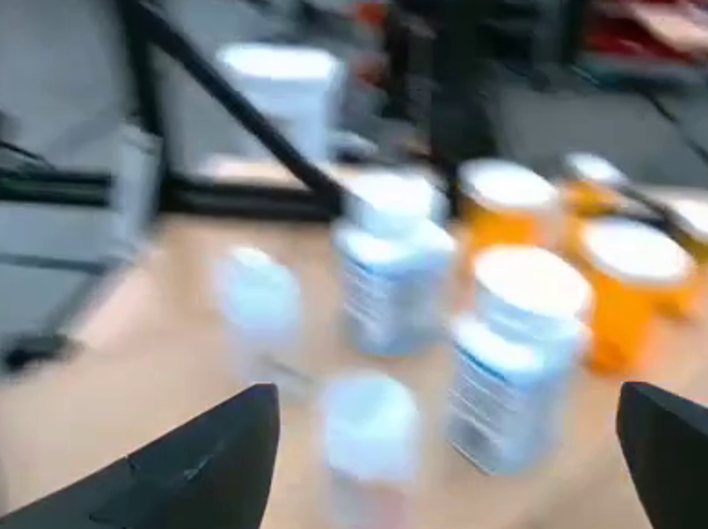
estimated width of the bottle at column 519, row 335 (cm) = 5
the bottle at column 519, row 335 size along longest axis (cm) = 9
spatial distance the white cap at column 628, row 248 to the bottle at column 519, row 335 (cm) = 10
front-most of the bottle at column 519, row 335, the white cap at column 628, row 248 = bottle
